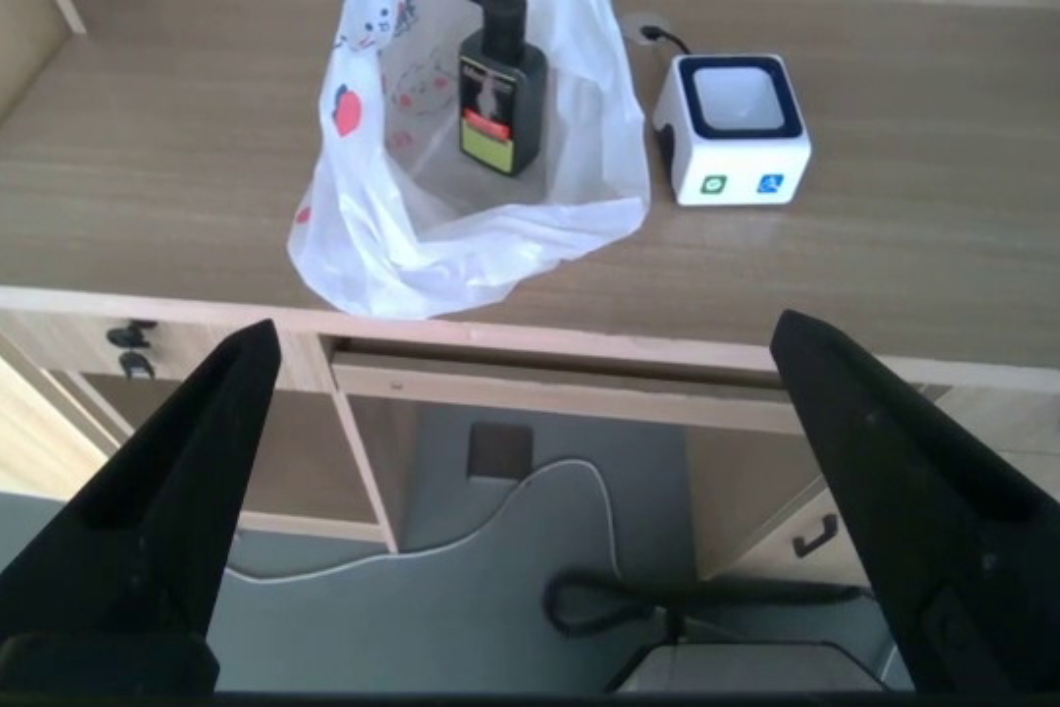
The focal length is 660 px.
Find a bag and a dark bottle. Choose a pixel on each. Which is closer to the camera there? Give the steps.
Bag: pixel (426, 232), depth ≈ 37.9 cm
Dark bottle: pixel (499, 59), depth ≈ 47.4 cm
Depths: 37.9 < 47.4
Closer: bag
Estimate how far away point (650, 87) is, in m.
0.626
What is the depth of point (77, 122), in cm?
59.6
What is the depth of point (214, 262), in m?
0.501
